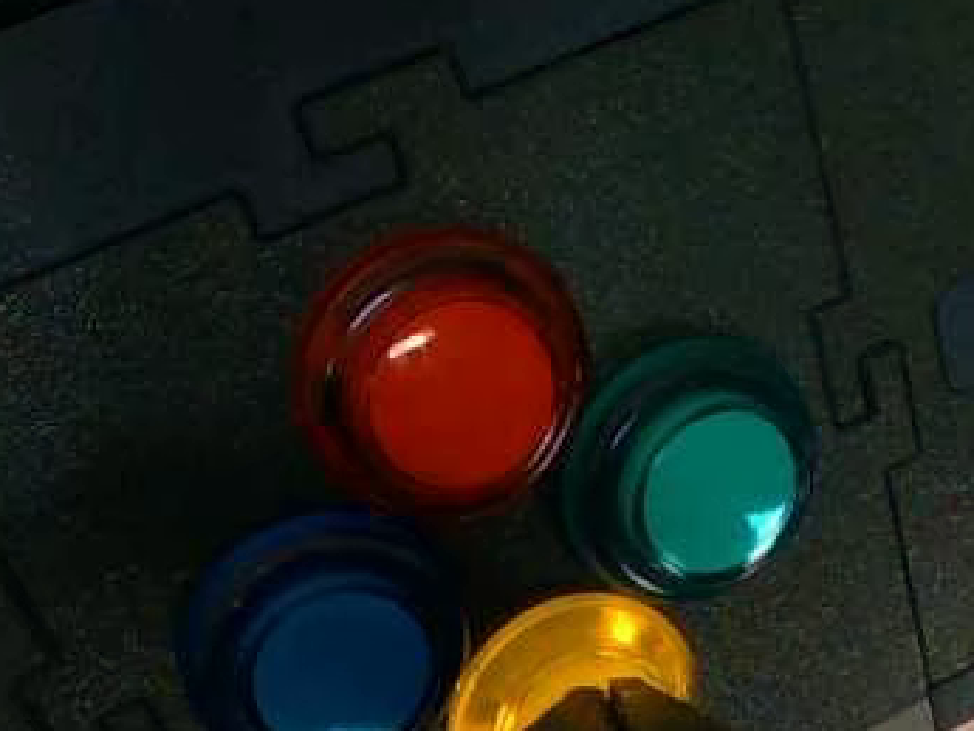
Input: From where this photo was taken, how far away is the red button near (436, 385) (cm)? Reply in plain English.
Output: The distance between the lens and the red button near (436, 385) is 12.3 cm.
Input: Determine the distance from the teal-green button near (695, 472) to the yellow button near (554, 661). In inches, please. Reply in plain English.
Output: As the crow flies, the teal-green button near (695, 472) to the yellow button near (554, 661) is 1.1 in.
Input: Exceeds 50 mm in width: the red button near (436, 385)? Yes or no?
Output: no
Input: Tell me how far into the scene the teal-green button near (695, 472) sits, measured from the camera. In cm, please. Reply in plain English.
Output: From the viewpoint of this photo, the teal-green button near (695, 472) is 13.7 cm away.
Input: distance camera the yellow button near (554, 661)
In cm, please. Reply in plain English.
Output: Seen from the camera, the yellow button near (554, 661) lies at a depth of 14.4 cm.
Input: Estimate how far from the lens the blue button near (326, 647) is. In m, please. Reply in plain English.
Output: The blue button near (326, 647) is at a depth of 0.130 m.
